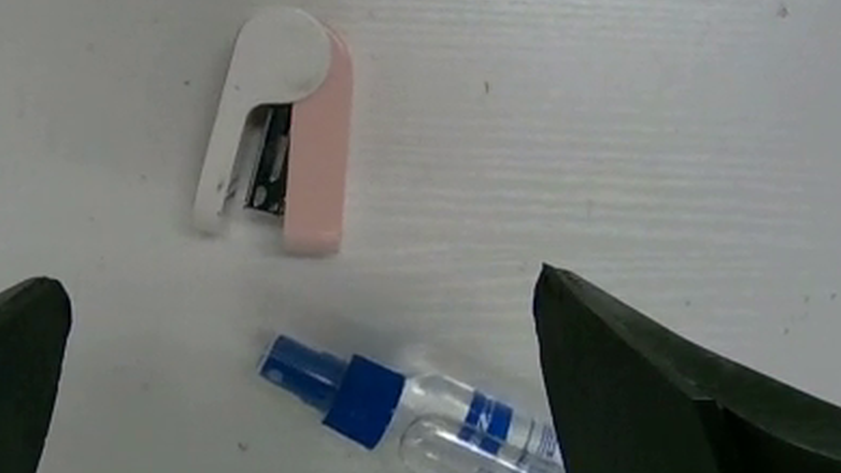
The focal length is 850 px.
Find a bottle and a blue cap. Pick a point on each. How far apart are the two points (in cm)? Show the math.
Bottle: pixel (489, 456), depth ≈ 23.5 cm
Blue cap: pixel (355, 392), depth ≈ 23.3 cm
Gap in the image plane ≈ 4.1 cm
Depth gap = 23.5 - 23.3 = 0.2 cm
Total distance = sqrt(gap in the image plane^2 + depth gap^2) = sqrt(4.1^2 + 0.2^2) = 4.1 cm
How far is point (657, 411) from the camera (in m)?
0.094
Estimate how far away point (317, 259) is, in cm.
25.6
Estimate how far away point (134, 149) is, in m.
0.256
